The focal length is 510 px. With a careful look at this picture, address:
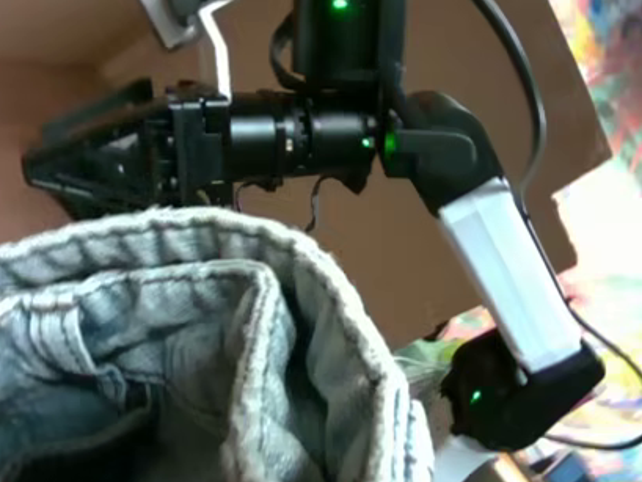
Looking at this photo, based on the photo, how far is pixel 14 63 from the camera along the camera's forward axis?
2.458 ft

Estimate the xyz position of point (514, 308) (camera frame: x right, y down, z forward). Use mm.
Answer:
(148, 52, 383)

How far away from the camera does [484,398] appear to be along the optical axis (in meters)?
0.426

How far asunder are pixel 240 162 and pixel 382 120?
0.096 meters

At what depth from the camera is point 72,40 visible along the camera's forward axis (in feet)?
2.653

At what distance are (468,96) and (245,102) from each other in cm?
59.6

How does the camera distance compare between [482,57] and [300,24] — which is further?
[482,57]

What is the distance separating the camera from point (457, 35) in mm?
788

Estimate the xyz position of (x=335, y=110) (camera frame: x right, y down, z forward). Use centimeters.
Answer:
(0.9, -7.9, 31.4)

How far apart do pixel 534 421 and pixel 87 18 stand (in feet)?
2.586

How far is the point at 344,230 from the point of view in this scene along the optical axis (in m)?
0.965

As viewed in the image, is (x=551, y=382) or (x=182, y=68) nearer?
(x=551, y=382)

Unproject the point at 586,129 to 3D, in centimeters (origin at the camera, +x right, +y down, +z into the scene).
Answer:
(38.6, -16.2, 72.5)

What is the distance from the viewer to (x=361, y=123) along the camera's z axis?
1.050 ft

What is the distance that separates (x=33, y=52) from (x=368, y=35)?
2.196 feet

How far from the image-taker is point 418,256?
0.944 m

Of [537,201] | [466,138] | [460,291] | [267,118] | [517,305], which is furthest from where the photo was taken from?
[460,291]

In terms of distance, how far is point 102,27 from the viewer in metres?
0.826

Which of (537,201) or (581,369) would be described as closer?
(581,369)

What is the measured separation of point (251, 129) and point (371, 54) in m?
0.087

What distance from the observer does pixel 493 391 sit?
0.420 metres

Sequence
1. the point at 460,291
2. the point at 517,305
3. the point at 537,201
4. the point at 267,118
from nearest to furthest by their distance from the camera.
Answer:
1. the point at 267,118
2. the point at 517,305
3. the point at 537,201
4. the point at 460,291

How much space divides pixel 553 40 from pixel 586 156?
0.565 feet
